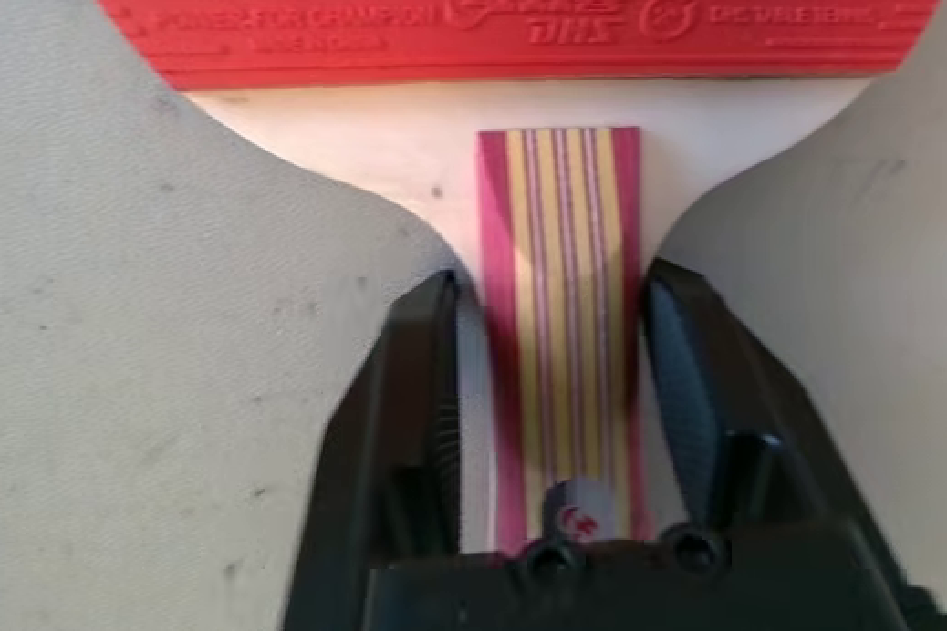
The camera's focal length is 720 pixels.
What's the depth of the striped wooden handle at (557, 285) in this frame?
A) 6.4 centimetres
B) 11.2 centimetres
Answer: B
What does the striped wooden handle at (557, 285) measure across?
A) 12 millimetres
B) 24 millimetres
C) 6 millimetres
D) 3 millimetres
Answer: B
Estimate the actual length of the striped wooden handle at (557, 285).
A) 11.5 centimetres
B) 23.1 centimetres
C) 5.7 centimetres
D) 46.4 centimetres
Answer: C
